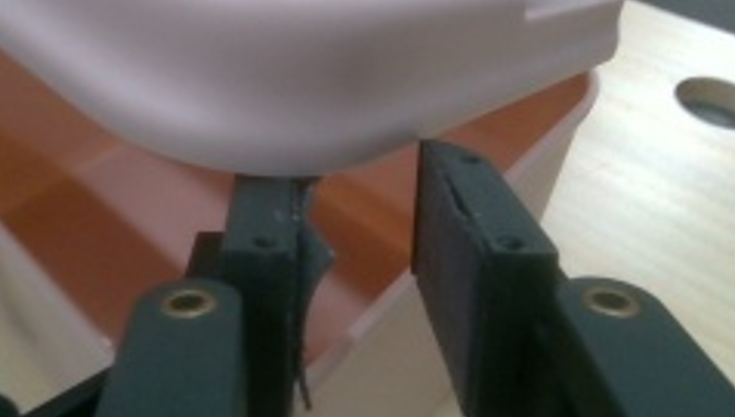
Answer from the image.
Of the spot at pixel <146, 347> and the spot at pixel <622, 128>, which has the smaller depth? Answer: spot at pixel <146, 347>
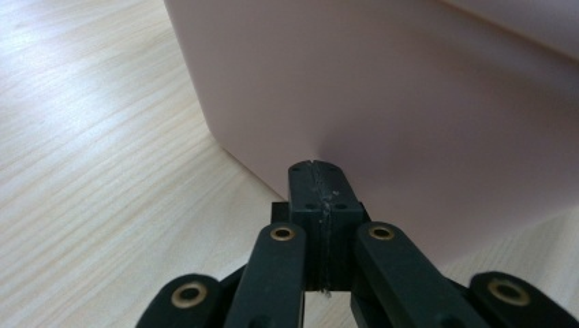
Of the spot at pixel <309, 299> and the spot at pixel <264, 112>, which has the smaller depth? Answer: spot at pixel <264, 112>
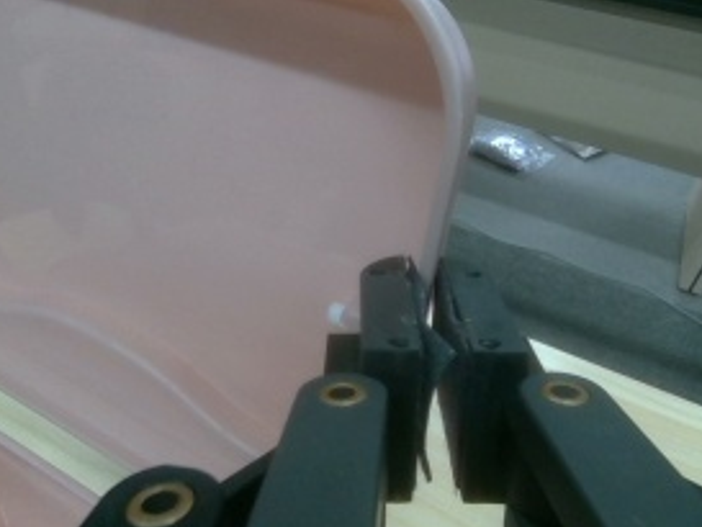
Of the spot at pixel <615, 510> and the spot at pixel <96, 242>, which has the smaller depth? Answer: spot at pixel <615, 510>
